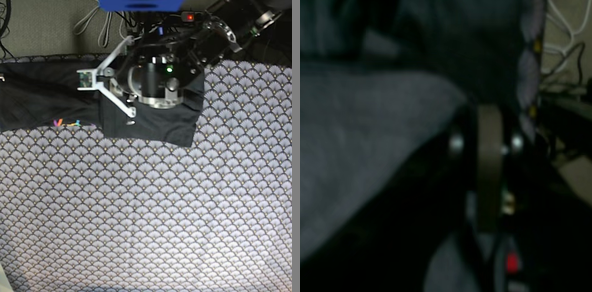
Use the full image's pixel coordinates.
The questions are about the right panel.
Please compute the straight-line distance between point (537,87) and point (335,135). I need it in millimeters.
approximately 115 mm
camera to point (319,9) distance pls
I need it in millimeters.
approximately 155 mm
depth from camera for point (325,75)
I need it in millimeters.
approximately 147 mm
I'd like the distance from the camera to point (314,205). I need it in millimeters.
approximately 176 mm
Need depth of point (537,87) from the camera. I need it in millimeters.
approximately 177 mm
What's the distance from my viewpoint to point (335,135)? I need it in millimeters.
approximately 155 mm
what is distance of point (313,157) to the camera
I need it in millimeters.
approximately 166 mm
